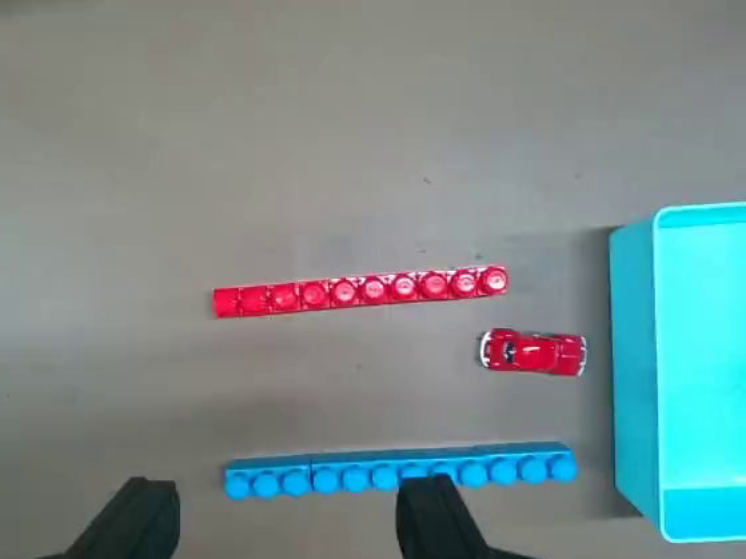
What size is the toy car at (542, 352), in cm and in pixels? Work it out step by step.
True span ≈ 11.1 cm
Opposite edges: (479, 347), (585, 356)
Apparent span = √((585 − 479)² + (356 − 347)²) = 106 px
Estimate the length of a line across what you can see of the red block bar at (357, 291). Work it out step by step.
True span ≈ 30.7 cm
Opposite edges: (213, 303), (507, 279)
Apparent span = √((507 − 213)² + (303 − 279)²) = 295 px
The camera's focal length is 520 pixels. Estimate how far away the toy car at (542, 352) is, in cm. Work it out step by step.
Distance = focal length × true span / apparent span = 520 × 11.1 / 106 = 54.5 cm
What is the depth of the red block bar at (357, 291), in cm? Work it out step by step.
Distance = focal length × true span / apparent span = 520 × 30.7 / 295 = 54.1 cm
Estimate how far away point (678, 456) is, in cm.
58.4
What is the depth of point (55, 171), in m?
0.589
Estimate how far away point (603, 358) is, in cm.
58.3
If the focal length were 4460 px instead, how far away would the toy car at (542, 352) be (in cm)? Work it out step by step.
Distance = focal length × true span / apparent span = 4460 × 11.1 / 106 = 467.0 cm
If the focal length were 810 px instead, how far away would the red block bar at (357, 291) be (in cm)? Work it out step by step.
Distance = focal length × true span / apparent span = 810 × 30.7 / 295 = 84.3 cm
